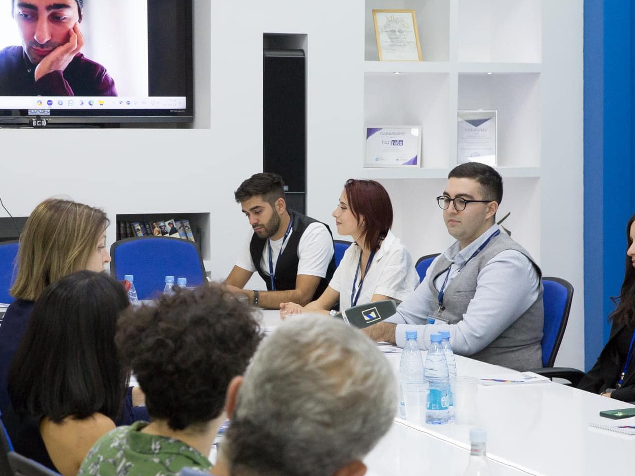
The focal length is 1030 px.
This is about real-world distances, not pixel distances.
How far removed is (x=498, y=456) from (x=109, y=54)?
4152 mm

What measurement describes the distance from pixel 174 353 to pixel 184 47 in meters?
4.72

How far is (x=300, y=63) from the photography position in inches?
243

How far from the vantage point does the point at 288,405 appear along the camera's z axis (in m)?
1.18

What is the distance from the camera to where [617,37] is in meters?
6.47

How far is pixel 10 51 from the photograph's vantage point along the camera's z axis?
577 cm

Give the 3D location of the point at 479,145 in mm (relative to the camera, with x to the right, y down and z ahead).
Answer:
(1055, -608, 6798)

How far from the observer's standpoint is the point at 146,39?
6080 millimetres

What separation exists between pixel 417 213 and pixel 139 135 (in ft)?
6.68

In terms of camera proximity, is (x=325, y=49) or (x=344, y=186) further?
(x=325, y=49)

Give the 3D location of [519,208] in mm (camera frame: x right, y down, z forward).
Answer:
(1332, -196, 6904)

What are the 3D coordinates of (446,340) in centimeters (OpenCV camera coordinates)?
(39, 31, 321)

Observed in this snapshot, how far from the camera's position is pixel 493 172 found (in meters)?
4.24

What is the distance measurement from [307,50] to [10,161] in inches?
73.9

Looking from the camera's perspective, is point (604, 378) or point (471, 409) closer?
point (471, 409)

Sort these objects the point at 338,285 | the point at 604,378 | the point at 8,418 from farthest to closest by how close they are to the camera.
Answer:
the point at 338,285
the point at 604,378
the point at 8,418

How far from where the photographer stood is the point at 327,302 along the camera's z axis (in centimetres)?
510

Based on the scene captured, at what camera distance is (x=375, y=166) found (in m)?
6.62

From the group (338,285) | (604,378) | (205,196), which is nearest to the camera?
(604,378)

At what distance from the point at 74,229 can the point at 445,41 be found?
12.7 feet

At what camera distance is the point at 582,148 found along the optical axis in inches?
268

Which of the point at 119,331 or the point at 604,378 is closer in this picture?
the point at 119,331

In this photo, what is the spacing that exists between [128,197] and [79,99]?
67cm
